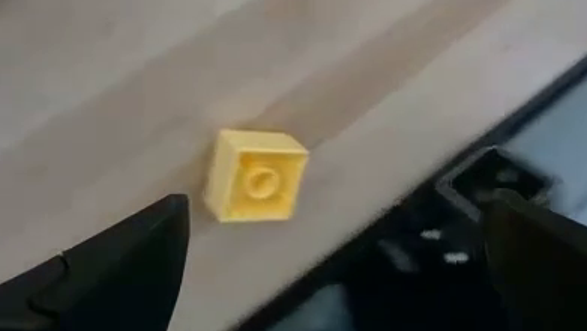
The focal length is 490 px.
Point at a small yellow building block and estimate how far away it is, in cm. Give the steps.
Pixel: (260, 160)
Endpoints: (210, 168), (299, 187)
Span in pixels = √((299 − 210)² + (187 − 168)²) = 91 px
Real span ≈ 3.7 cm
Depth = focal length × real span / span in pixels = 490 × 3.7 / 91 = 19.9 cm
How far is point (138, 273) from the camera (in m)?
0.080
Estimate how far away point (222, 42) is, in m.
0.188
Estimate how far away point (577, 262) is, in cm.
7.5
